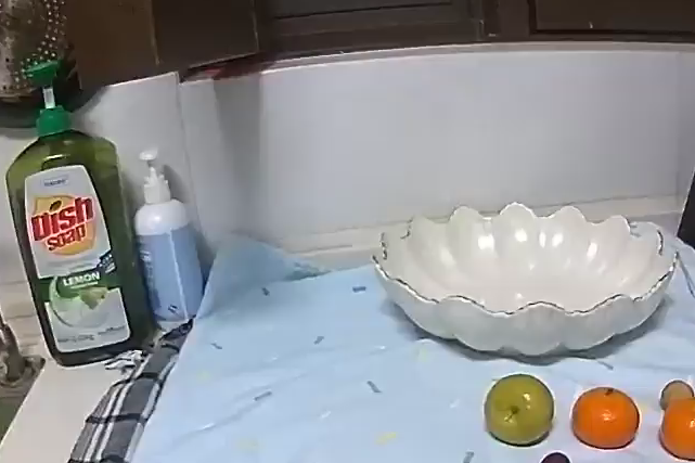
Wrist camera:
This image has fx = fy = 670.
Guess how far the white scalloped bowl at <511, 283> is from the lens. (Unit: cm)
About 68.1 cm.
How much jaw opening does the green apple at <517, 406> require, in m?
roughly 0.047 m
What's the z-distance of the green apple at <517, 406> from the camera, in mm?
Roughly 426 mm.
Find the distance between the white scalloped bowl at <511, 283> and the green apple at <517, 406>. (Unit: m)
Approximately 0.276 m.
